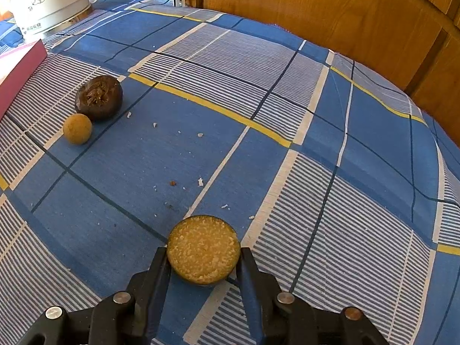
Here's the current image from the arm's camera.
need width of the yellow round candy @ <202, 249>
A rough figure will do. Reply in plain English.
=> Around 4 centimetres across.
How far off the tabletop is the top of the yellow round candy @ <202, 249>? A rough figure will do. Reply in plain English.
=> It reaches 2 centimetres.
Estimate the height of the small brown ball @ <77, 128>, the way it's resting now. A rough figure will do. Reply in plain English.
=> Its top is 2 centimetres up.
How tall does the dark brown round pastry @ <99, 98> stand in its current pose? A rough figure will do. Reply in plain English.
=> Its top is 2 centimetres up.
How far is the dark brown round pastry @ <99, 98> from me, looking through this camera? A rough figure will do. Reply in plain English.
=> About 15 centimetres.
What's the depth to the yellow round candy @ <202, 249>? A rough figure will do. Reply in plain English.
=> That's 11 centimetres.
